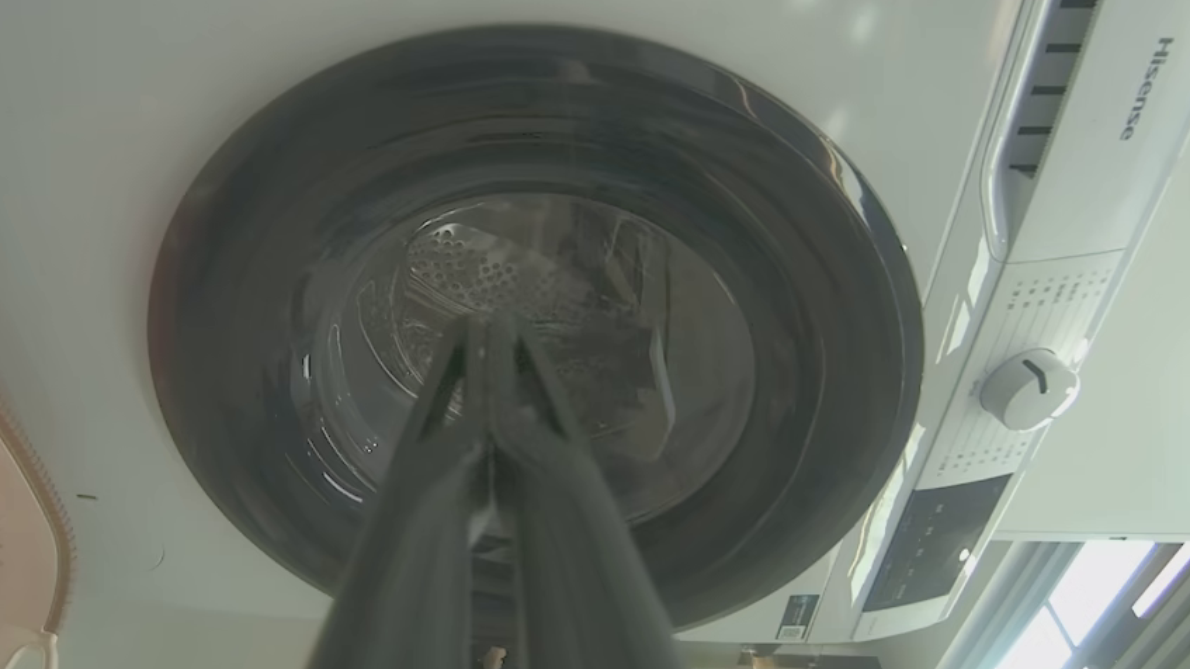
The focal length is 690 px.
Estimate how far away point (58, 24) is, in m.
0.374
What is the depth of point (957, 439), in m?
0.506
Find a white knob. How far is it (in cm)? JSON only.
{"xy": [1027, 388], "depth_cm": 46.0}
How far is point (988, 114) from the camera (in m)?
0.362
